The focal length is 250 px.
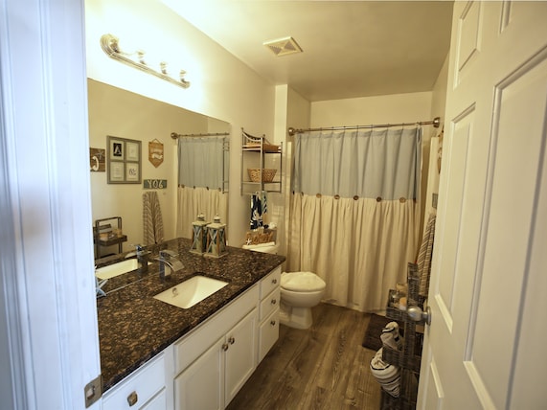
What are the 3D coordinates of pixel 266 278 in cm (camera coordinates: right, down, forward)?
(-5, 51, 173)

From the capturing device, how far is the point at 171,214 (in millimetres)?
1712

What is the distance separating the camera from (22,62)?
39 centimetres

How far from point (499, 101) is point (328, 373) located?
200 cm

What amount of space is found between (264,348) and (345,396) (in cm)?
61

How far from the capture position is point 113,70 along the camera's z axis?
1238 mm

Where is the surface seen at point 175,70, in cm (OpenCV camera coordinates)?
(-62, -86, 158)

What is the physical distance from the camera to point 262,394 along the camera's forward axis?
1.67 meters

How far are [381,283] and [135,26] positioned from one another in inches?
115

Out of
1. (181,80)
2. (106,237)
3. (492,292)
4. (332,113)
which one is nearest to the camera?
(492,292)

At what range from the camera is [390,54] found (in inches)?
80.9

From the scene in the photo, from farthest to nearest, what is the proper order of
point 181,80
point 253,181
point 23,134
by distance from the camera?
1. point 253,181
2. point 181,80
3. point 23,134

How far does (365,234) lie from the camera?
8.84 feet

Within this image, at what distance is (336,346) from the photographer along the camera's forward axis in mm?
2188

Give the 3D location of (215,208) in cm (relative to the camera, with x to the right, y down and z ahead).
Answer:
(-49, 3, 206)

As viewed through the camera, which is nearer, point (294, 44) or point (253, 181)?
point (294, 44)

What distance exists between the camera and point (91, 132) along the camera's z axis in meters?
1.18

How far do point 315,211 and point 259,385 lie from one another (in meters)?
1.76

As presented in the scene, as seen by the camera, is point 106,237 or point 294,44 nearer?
point 106,237

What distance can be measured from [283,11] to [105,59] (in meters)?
1.06

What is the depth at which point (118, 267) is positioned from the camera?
140cm

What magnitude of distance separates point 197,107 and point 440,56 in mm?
1981

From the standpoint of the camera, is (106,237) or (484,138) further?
(106,237)
